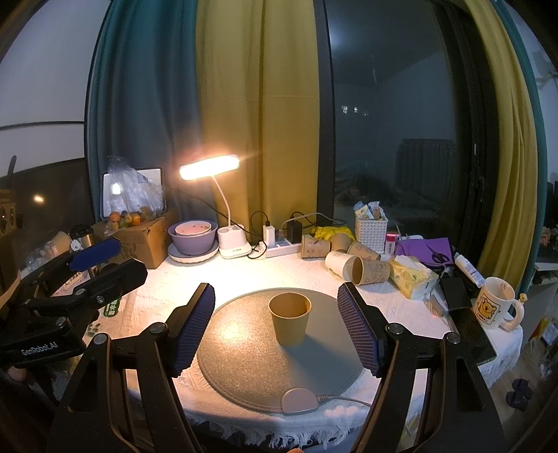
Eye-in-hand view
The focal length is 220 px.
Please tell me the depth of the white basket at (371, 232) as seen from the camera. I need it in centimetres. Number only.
63.5
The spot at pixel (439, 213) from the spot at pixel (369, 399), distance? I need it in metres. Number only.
1.087
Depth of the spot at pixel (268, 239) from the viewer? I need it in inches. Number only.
27.0
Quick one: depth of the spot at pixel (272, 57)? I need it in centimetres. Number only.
49.5
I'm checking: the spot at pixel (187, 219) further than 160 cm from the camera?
Nope
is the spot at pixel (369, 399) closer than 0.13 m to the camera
Nope
